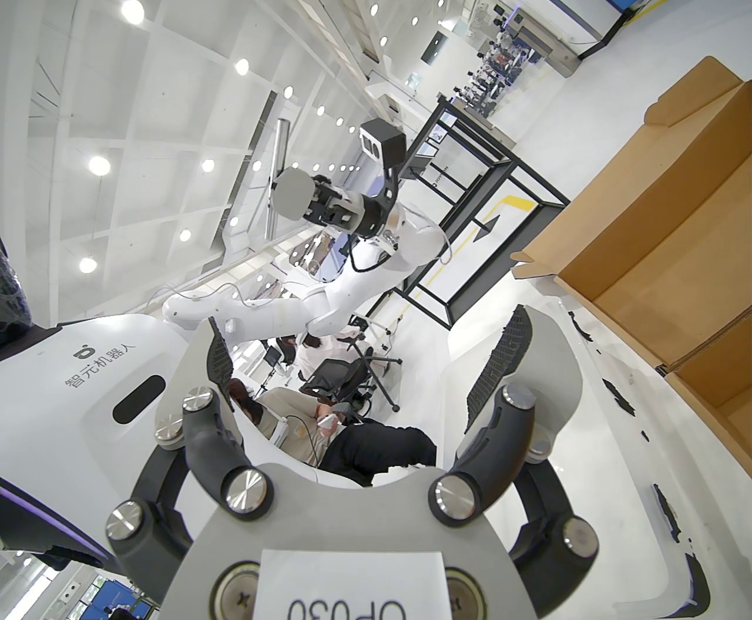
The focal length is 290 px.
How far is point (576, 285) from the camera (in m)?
0.388
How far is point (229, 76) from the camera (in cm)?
338.1
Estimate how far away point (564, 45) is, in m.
3.135
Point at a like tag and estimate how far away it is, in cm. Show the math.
Pixel: (353, 587)
Opposite edges: (257, 584), (447, 584)
Apparent span = 447 - 257 = 190 px
True span ≈ 3.2 cm
Depth = focal length · true span / apparent span = 290 · 3.2 / 190 = 4.9 cm
